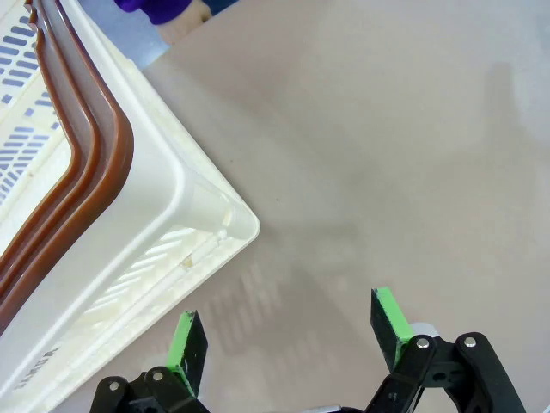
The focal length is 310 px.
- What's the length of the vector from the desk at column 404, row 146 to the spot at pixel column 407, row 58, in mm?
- 105 mm
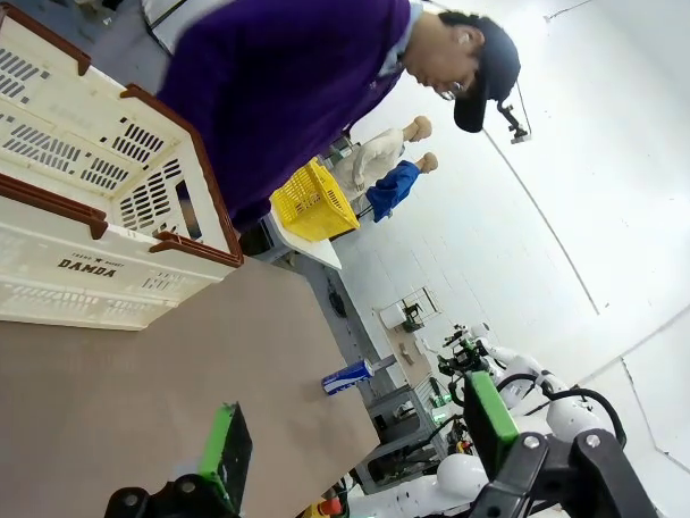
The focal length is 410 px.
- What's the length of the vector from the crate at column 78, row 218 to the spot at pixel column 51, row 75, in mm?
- 232 mm
